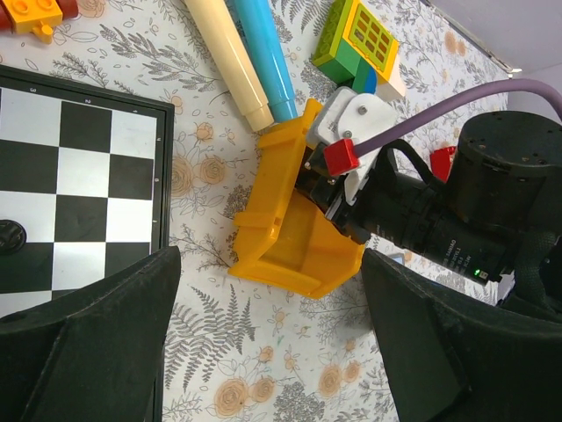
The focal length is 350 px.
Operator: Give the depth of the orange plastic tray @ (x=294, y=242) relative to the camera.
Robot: 41 cm
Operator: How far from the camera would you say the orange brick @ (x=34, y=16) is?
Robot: 24 cm
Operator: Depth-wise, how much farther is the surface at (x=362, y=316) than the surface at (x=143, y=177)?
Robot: 19 cm
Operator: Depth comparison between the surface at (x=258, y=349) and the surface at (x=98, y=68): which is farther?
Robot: the surface at (x=258, y=349)
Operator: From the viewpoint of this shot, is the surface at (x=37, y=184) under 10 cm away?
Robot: no
